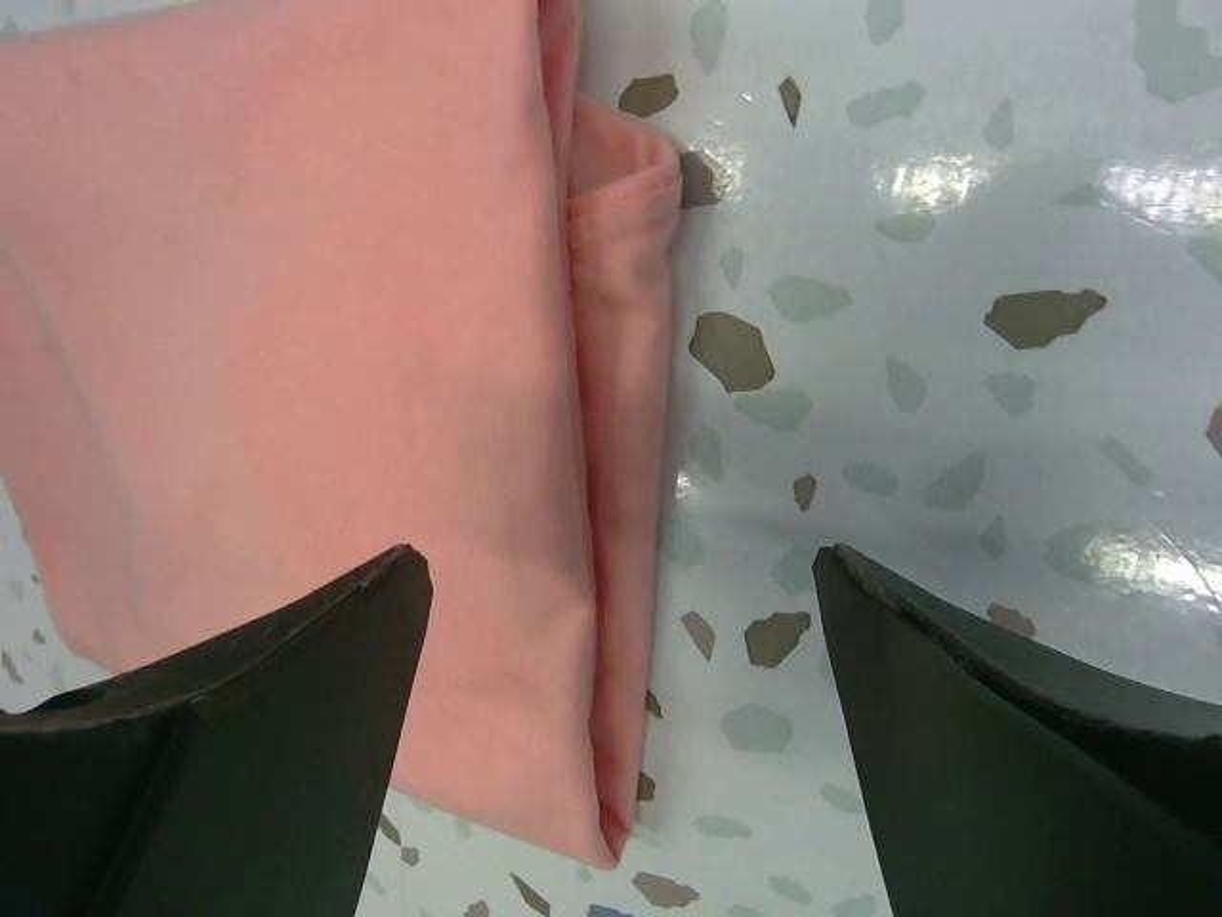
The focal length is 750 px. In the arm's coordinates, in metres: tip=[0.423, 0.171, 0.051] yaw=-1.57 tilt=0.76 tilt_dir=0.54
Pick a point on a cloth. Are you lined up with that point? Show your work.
Cloth: pixel (337, 272)
Where the gripper would land if lowered vertically: (694, 508)
Offset right in the picture ≈ -0.078 m
Offset up in the picture ≈ 0.056 m
Picture right, in the arm's axes = (cos(yaw), sin(yaw)) = (cos(-1.57), sin(-1.57)) = (0.001, -1.000)
Picture up, in the arm's axes = (-sin(yaw), cos(yaw)) = (1.000, 0.001)
Move = offset right × picture right + offset up × picture up = -0.078 × (0.001, -1.000) + 0.056 × (1.000, 0.001) = (0.056, 0.078) m
Goal = tip + move = (0.423, 0.171) + (0.056, 0.078) = (0.479, 0.249) m
Length of the move = √(0.056² + 0.078²) = 0.096 m
Lined up (within 0.02 m)? 0.096 ≥ 0.02, so no
